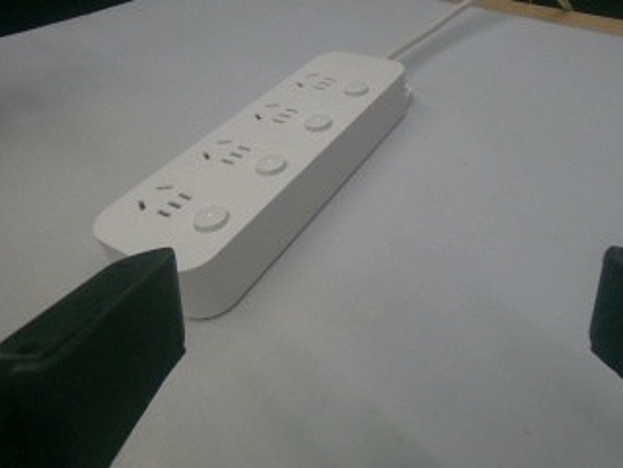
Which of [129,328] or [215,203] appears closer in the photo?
[129,328]

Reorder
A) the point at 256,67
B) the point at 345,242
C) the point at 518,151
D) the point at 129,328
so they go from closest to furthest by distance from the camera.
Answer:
1. the point at 129,328
2. the point at 345,242
3. the point at 518,151
4. the point at 256,67

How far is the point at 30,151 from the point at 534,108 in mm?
348

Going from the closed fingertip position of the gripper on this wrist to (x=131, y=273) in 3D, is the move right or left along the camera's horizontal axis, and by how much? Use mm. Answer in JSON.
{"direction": "left", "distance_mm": 49}

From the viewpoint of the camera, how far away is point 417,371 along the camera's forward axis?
6.08 inches

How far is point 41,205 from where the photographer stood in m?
0.257

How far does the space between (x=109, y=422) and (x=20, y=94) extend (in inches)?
16.04

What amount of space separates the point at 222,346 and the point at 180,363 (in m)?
0.017

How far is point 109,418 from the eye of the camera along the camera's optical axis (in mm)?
68

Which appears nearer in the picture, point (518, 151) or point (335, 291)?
point (335, 291)

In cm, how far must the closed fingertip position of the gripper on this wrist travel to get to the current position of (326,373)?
6.6

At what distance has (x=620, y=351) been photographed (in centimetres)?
7.7

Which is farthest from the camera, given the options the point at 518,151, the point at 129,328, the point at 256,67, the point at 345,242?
the point at 256,67

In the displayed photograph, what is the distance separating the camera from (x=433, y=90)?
30.6 cm

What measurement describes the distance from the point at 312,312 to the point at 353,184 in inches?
3.47

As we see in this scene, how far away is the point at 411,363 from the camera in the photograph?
0.157 metres

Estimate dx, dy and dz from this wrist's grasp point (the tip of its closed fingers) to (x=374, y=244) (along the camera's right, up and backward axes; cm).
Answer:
(1.4, 0.1, -9.1)

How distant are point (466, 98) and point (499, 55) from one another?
79 millimetres

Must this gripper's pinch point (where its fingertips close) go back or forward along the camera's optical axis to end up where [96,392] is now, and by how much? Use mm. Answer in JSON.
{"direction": "back", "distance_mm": 47}

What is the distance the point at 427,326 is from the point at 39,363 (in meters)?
0.140

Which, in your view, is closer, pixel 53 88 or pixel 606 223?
pixel 606 223

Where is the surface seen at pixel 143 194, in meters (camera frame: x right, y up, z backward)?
(-0.077, 0.018, -0.201)

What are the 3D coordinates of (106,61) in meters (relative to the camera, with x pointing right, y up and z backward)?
(-0.195, 0.164, -0.414)

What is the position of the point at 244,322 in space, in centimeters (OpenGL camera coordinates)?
(-2.8, -3.7, -17.9)

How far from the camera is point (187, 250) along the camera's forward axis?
0.557ft

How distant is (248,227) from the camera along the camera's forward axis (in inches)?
7.03

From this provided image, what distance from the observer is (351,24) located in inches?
16.62
